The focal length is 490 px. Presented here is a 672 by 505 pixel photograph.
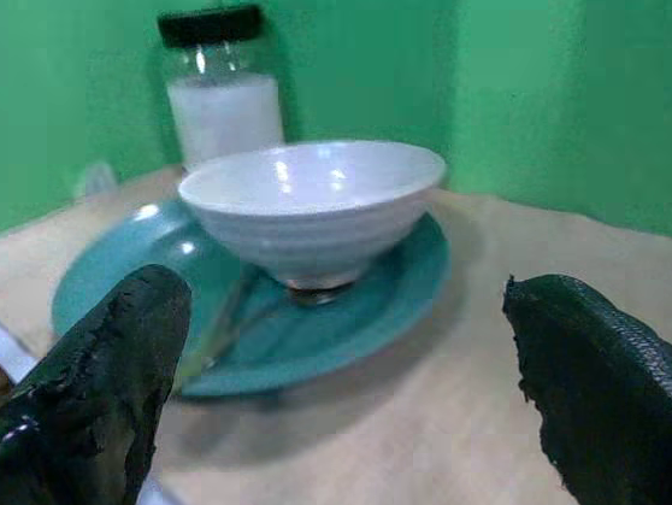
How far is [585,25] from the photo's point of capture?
0.299m

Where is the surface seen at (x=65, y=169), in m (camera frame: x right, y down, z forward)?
(-0.247, -0.076, 0.435)

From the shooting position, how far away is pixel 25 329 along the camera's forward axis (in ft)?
0.936

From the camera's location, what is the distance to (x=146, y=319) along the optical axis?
0.079 metres

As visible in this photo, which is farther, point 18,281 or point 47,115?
point 47,115

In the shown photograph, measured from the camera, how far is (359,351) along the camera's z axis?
199 mm

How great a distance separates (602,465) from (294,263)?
0.179 metres

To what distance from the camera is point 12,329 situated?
0.942ft

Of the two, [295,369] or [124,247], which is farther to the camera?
[124,247]

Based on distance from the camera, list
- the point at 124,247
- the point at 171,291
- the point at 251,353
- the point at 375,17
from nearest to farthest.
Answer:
1. the point at 171,291
2. the point at 251,353
3. the point at 124,247
4. the point at 375,17

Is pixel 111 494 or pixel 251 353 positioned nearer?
pixel 111 494

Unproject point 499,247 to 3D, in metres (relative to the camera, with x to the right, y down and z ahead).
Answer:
(0.104, -0.003, 0.316)

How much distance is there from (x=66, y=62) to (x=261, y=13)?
17.4 centimetres

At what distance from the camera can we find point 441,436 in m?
0.194

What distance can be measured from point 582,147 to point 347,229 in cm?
19.8

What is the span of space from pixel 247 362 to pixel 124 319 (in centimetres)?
16.0

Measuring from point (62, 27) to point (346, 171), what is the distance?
285 mm

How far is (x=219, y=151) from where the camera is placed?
441 mm

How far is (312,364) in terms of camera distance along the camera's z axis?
0.195 meters

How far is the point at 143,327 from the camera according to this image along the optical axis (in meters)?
0.078

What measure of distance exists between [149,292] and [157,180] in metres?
0.420

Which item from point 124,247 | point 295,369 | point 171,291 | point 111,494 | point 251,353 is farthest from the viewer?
point 124,247

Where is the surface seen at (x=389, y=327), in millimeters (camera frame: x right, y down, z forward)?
(23, 32, 213)
